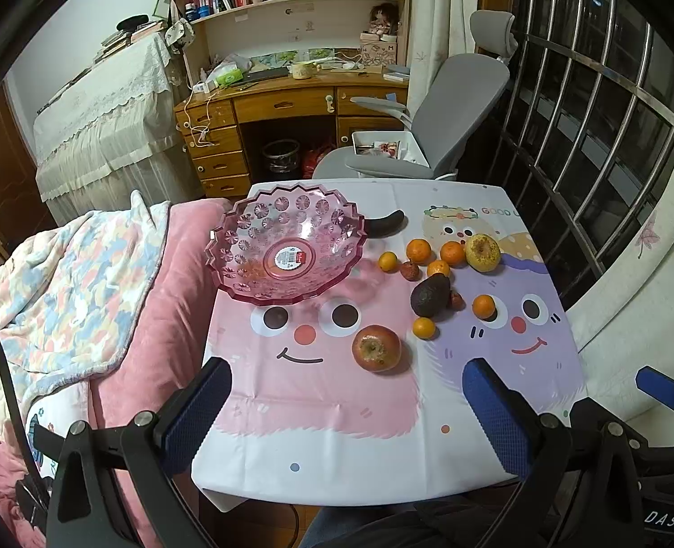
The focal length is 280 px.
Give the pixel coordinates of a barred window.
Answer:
[592,134]

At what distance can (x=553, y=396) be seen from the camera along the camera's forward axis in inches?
12.69

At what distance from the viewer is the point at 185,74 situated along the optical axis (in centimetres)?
111.3

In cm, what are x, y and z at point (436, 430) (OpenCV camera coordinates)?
(13.9, 21.8, 32.5)

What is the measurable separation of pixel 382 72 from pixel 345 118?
1.158 feet

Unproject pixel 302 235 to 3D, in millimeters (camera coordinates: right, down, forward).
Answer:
(-69, -76, 541)

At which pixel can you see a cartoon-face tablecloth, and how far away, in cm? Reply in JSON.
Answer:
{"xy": [345, 418], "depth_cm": 34.5}

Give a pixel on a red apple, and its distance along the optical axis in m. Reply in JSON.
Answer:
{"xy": [376, 348], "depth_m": 0.351}

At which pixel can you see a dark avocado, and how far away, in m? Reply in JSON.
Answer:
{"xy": [429, 295], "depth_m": 0.395}

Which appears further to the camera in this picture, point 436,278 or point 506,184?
point 506,184

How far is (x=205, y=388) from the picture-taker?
3.44 inches

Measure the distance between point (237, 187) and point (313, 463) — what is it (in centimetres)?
153.8

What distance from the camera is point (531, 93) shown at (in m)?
0.554

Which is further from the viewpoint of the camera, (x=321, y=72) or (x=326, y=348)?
(x=321, y=72)

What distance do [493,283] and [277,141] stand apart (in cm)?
161.2

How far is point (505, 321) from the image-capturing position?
41.5 cm

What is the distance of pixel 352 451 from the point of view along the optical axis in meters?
0.316

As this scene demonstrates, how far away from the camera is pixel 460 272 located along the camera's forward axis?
1.576 ft

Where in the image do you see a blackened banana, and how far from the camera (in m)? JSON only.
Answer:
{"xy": [386, 222], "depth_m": 0.526}

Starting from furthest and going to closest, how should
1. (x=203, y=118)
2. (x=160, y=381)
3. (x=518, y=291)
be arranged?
(x=203, y=118) → (x=160, y=381) → (x=518, y=291)

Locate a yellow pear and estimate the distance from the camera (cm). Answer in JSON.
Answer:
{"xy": [481, 253], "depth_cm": 44.9}

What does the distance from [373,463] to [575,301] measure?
59.3 cm

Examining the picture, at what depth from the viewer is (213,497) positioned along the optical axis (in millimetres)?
290
